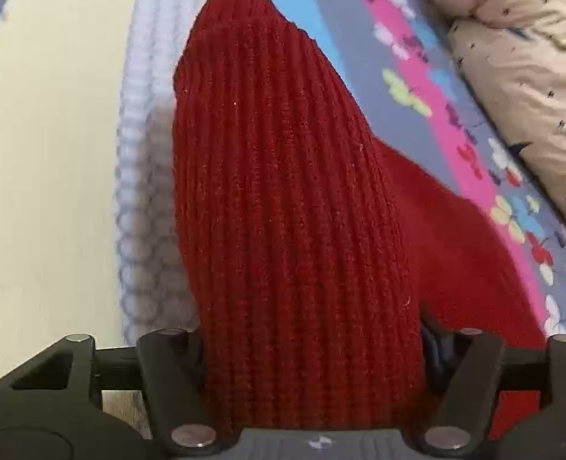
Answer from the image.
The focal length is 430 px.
the surface at (x=424, y=96) depth estimate: 19.8in
the surface at (x=561, y=295) z-depth: 18.5in
the surface at (x=287, y=0) observed depth: 16.3in
3D dist the surface at (x=326, y=22) to the surface at (x=34, y=215): 15.1in
camera-to-surface at (x=34, y=215) distance: 6.9in
more distant of the surface at (x=44, y=3) / the surface at (x=565, y=301): the surface at (x=565, y=301)
camera-to-surface at (x=326, y=22) distance: 17.3in
